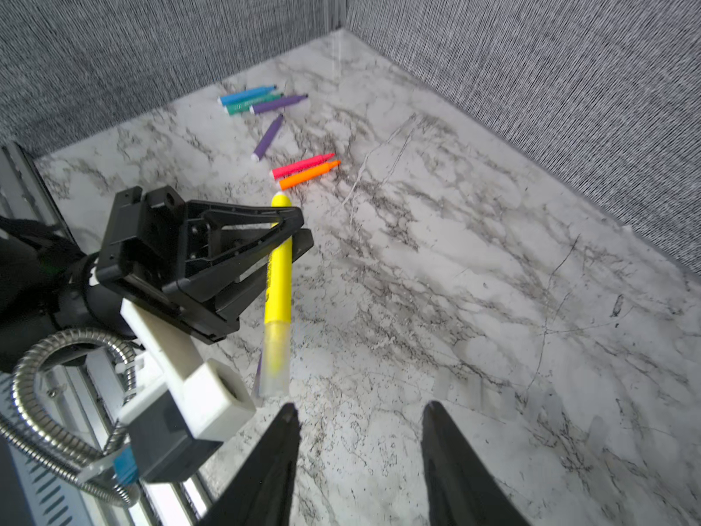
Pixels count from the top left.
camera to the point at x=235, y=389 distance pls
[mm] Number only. 159
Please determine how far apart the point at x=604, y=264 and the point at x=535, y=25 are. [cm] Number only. 39.9
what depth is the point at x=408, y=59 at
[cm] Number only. 68.9
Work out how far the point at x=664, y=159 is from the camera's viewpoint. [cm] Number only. 44.5
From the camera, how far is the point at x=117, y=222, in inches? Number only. 6.7
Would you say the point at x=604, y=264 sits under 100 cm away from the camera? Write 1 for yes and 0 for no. 1
